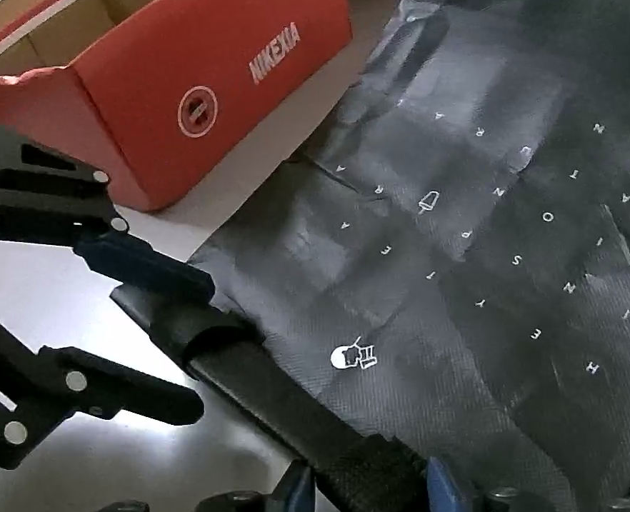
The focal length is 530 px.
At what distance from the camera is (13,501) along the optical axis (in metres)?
0.20

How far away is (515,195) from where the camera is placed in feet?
0.66

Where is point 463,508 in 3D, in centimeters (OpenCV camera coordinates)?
(2.7, 4.7, 8.7)

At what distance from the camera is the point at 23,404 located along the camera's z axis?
137mm

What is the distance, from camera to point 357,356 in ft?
0.65

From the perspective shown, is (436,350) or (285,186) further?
(285,186)

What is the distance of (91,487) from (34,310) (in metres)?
0.13

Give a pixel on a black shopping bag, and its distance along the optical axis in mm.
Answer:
(561, 234), 185 mm

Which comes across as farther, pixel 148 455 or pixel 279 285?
pixel 279 285

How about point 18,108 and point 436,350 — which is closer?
point 436,350

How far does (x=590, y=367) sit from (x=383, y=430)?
0.08 meters

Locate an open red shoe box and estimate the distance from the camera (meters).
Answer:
(211,98), 0.303 meters

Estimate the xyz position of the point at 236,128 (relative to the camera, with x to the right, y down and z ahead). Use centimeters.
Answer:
(-5.1, -8.2, 32.7)

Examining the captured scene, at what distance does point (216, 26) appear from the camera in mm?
285

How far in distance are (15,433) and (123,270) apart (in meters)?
0.09

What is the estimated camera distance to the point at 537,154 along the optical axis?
20.0cm

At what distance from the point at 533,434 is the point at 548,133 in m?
0.12

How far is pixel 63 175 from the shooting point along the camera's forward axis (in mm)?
197

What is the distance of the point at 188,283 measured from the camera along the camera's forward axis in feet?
0.72
